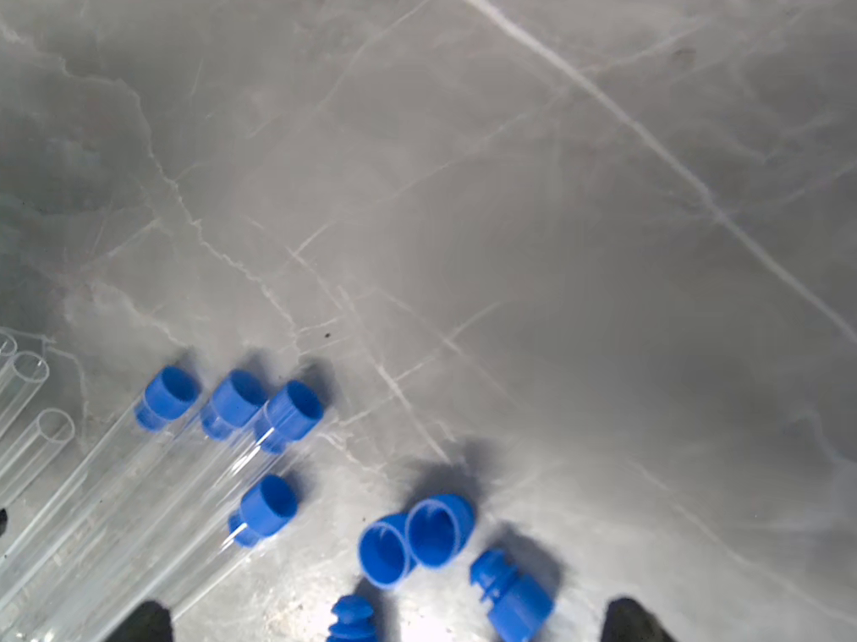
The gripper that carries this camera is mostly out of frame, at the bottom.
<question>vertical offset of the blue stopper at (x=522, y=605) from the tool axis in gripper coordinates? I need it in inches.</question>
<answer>1.4 inches down</answer>
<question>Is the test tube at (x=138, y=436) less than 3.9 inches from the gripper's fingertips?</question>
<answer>no</answer>
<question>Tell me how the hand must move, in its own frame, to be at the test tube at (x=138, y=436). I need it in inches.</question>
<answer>3.5 inches to the left; 1.9 inches down; 4.3 inches forward</answer>
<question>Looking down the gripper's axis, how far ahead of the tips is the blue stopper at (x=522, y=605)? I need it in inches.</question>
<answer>1.3 inches</answer>
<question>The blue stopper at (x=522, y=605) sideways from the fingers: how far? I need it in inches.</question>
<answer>1.4 inches to the right</answer>
